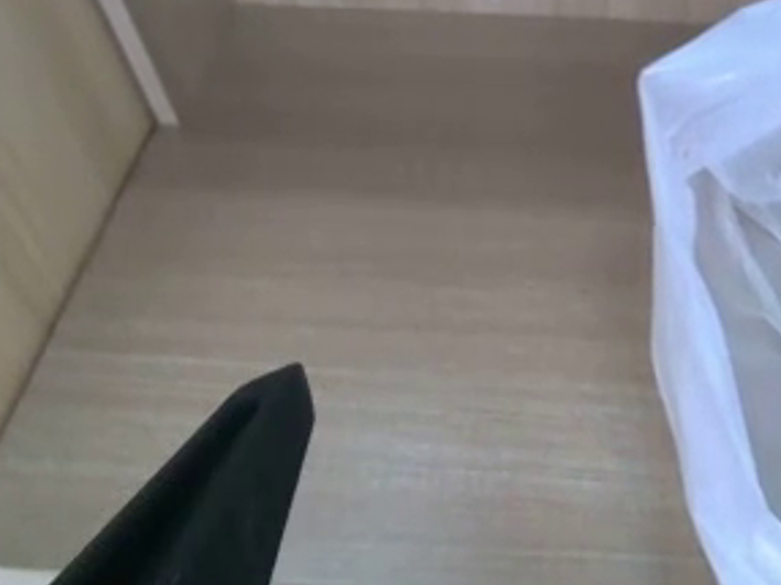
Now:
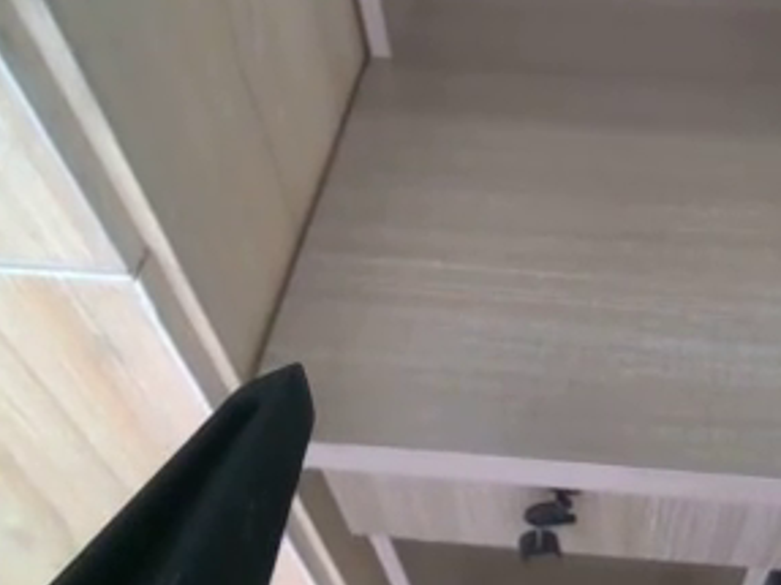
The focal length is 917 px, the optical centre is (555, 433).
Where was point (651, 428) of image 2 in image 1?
[391, 547]
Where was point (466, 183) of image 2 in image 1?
[237, 267]
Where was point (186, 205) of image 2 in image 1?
out of view
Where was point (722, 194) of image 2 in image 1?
[509, 274]
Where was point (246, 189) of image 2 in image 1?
out of view
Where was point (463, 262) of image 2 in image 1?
[219, 358]
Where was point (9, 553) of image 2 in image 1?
out of view
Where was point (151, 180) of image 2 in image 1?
out of view
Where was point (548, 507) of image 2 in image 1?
out of view
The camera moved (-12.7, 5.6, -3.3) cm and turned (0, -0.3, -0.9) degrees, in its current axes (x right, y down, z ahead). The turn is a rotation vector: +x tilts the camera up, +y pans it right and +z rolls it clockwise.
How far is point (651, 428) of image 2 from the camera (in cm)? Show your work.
Same point in image 1: (391, 547)
Lens distortion: small
Corrected for the turn = (391, 547) rotated by (0, 0.3, 0.9) degrees = (394, 544)
Parallax in x = 394 - 651 = -257 px
Pixels from centre = 394 - 555 = -161 px
Depth = (focal length * move right - pixels from centre * move ahead) / parallax = (917 * (-12.7) - (-161) * (-3.3)) / (-257) = (-11645.9 - 531.3) / (-257) = -12177.2 / (-257) = 47.4 cm
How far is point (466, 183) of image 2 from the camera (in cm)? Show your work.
Same point in image 1: (237, 267)
Lens distortion: small
Corrected for the turn = (237, 267) rotated by (0, 0.3, 0.9) degrees = (245, 262)
Parallax in x = 245 - 466 = -221 px
Pixels from centre = 245 - 555 = -310 px
Depth = (focal length * move right - pixels from centre * move ahead) / parallax = (917 * (-12.7) - (-310) * (-3.3)) / (-221) = (-11645.9 - 1023) / (-221) = -12668.9 / (-221) = 57.3 cm
